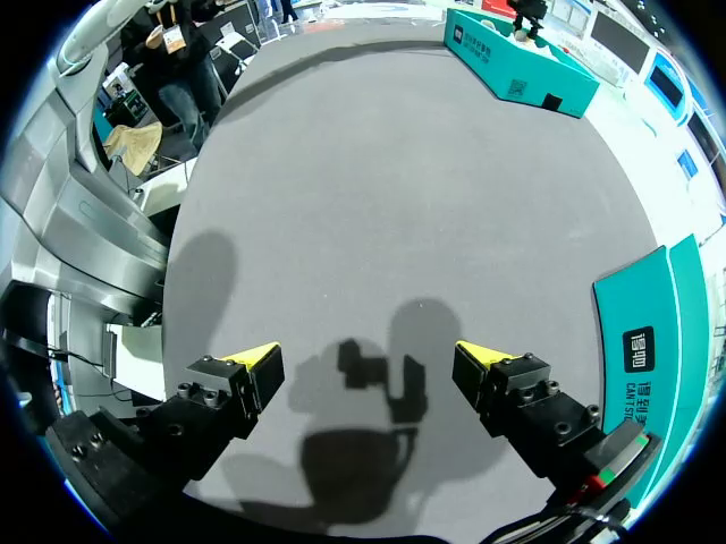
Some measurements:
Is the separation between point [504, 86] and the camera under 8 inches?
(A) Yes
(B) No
B
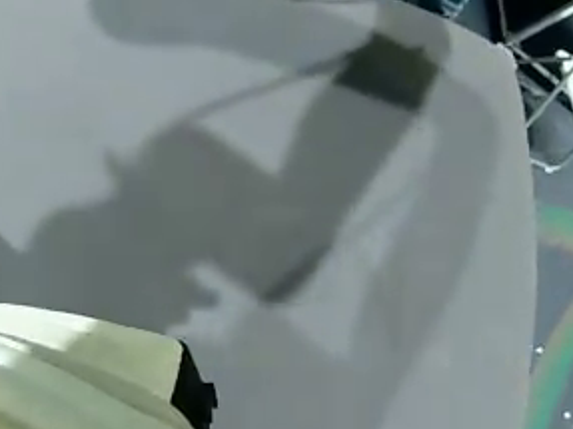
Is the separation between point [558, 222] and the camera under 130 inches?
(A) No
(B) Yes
B
